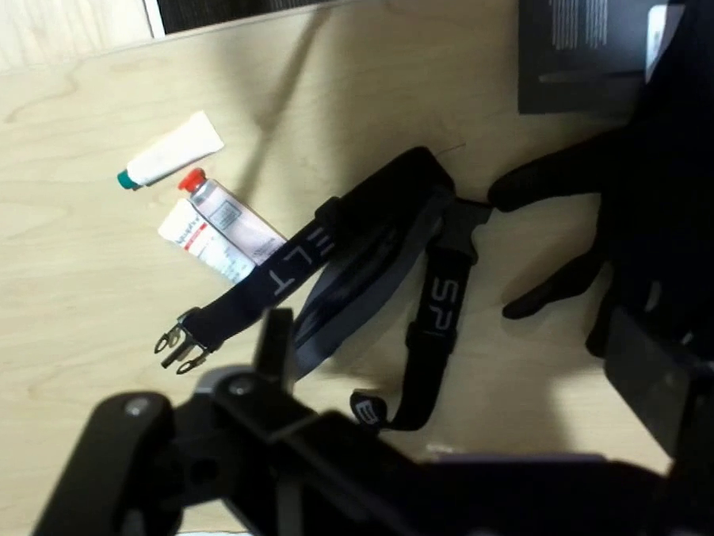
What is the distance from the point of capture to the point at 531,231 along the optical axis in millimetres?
357

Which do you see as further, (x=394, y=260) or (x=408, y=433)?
(x=408, y=433)

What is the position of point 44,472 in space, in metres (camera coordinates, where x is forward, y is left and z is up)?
(0.483, 0.263, -0.172)

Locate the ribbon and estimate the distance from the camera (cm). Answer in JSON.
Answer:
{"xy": [365, 275], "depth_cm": 36.1}

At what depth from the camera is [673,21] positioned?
0.288m

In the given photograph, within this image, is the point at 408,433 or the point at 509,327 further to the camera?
the point at 408,433

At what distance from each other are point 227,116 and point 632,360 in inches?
10.68

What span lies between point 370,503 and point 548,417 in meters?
0.365

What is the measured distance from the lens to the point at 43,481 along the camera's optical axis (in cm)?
48.8

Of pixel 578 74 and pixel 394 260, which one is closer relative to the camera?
pixel 578 74

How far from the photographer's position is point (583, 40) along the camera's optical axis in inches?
11.77

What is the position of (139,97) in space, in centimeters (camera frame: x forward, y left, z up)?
(34.8, 13.0, 10.2)

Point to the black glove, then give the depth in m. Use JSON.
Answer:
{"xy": [690, 176], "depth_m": 0.290}

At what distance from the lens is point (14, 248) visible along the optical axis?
1.310 ft

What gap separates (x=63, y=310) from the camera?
0.416 meters

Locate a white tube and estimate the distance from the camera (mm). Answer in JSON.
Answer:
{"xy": [177, 151], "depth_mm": 352}

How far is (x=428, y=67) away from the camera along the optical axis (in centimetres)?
32.4

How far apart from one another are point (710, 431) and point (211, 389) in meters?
0.089

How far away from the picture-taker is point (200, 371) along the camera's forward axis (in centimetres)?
42.7

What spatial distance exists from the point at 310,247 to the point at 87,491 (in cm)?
27.9
